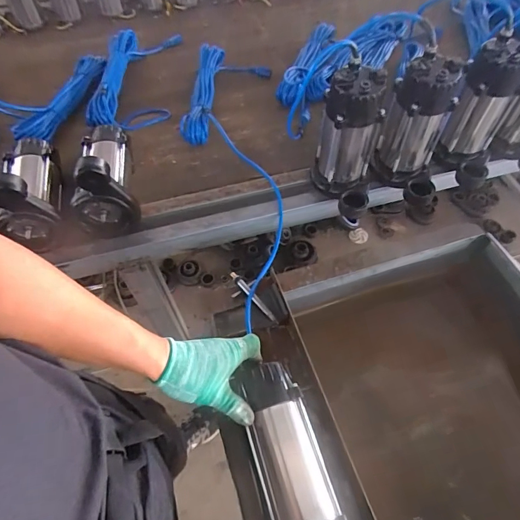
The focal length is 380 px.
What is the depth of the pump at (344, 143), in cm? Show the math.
Edges: (368, 66), (340, 210)
True size ~ 26.5 cm
Apparent size = sqrt((368 - 340)**2 + (210 - 66)**2) = 147 px
Distance = focal length * true size / apparent size = 380 * 26.5 / 147 = 68.5 cm
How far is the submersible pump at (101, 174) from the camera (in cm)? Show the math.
Edges: (92, 127), (110, 237)
True size ~ 21.7 cm
Apparent size = sqrt((110 - 92)**2 + (237 - 127)**2) = 111 px
Distance = focal length * true size / apparent size = 380 * 21.7 / 111 = 74.3 cm
